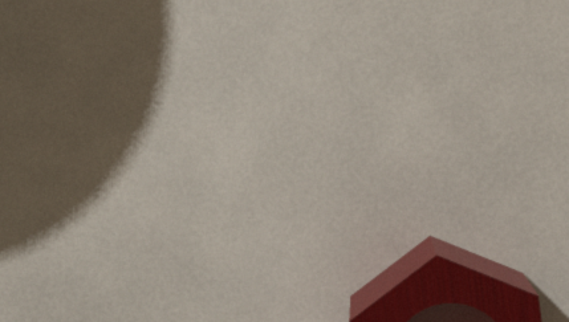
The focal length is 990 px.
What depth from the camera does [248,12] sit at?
0.586 ft

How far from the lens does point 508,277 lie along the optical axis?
169 mm

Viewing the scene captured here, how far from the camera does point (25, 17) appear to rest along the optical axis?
0.597 feet

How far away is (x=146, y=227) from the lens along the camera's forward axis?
185 mm

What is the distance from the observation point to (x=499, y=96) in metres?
0.177

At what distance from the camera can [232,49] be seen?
180 millimetres

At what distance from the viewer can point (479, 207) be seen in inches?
7.06

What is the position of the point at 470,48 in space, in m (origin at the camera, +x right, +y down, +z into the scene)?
(0.033, -0.020, 0.176)

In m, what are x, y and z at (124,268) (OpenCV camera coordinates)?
(-0.030, 0.020, 0.186)

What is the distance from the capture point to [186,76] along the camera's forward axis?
181mm

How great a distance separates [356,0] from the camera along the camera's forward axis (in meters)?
0.177
